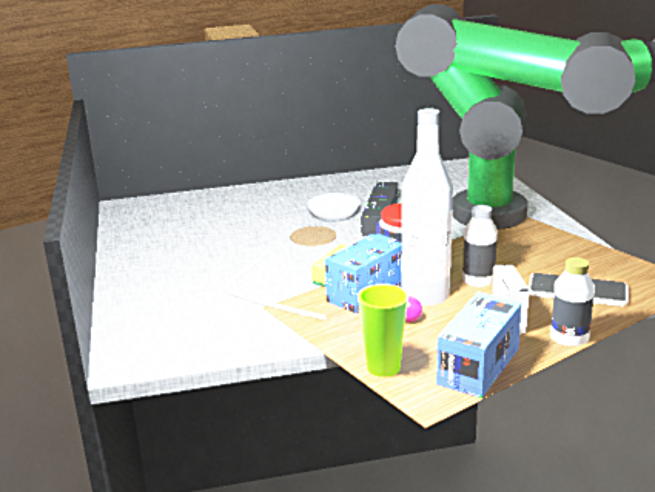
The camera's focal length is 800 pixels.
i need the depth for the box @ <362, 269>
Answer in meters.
1.23 metres
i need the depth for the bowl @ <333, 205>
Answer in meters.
1.65 metres
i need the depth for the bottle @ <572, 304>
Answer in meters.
1.13 metres
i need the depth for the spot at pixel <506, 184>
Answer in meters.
1.53 metres
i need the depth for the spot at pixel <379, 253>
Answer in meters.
1.27 metres
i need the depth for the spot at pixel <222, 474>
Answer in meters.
2.12 metres
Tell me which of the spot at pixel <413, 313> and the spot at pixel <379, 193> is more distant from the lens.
the spot at pixel <379, 193>
